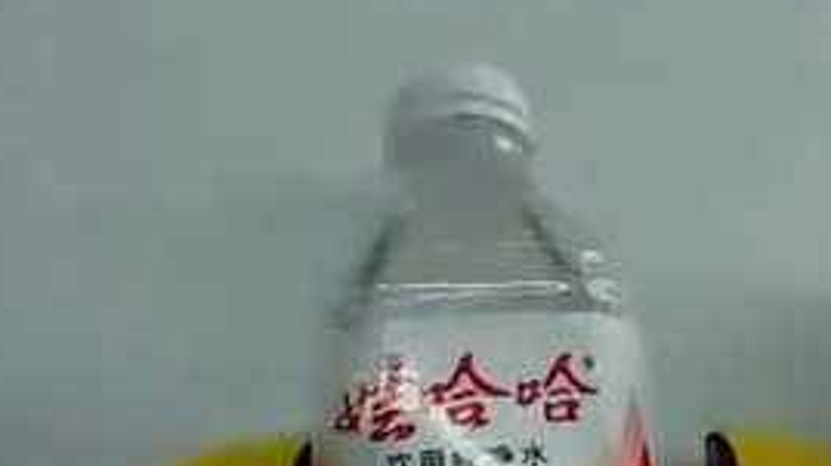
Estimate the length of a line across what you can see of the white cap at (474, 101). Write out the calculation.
True size ~ 2.8 cm
Edges: (390, 109), (523, 97)
Size in pixels = sqrt((523 - 390)**2 + (109 - 97)**2) = 134 px
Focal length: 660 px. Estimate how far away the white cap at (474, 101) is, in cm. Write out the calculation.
Distance = focal length * true size / size in pixels = 660 * 2.8 / 134 = 13.8 cm
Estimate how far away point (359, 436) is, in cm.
7.8
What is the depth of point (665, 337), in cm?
14.7
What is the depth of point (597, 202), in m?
0.171
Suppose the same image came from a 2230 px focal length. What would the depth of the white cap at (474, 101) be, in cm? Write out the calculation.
Distance = focal length * true size / size in pixels = 2230 * 2.8 / 134 = 46.6 cm
